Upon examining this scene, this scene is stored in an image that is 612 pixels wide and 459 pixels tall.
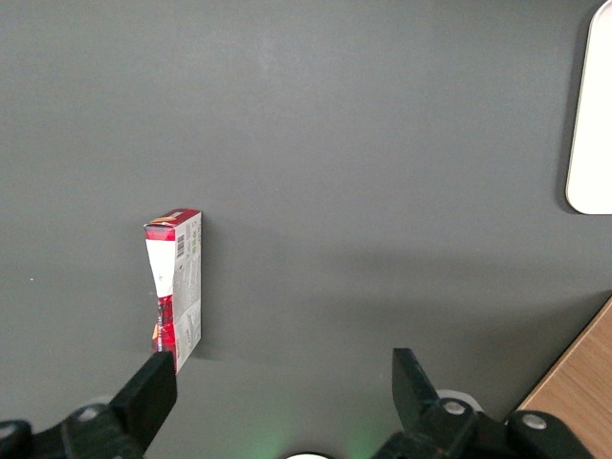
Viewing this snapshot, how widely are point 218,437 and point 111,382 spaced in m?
0.211

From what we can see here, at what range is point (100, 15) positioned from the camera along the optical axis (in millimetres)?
502

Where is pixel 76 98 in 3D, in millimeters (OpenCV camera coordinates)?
(-334, -196, 532)

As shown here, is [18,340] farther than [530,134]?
Yes

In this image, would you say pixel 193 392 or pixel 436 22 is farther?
pixel 193 392

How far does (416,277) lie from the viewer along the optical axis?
0.550 meters

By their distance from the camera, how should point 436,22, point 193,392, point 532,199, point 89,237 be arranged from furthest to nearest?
point 193,392 → point 89,237 → point 532,199 → point 436,22

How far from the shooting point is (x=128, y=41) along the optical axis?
50.7 centimetres

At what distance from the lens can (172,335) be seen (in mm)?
495

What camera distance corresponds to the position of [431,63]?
1.576 ft

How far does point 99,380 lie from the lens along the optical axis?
643 mm

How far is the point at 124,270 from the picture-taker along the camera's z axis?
1.933 ft

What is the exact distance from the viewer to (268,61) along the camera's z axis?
19.57 inches

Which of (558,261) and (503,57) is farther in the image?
(558,261)

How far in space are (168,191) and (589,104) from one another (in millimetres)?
584

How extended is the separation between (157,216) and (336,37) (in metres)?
0.361

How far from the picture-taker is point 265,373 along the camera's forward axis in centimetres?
61.1

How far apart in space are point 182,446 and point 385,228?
20.88 inches

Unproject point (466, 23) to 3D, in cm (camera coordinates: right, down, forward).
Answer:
(19.9, -26.7, 46.6)

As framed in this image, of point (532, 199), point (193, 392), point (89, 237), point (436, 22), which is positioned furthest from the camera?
point (193, 392)

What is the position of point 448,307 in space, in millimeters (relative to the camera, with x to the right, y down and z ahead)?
(210, 110, 557)

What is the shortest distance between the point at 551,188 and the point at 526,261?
0.106 meters

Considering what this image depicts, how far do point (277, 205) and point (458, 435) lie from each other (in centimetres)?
46.7
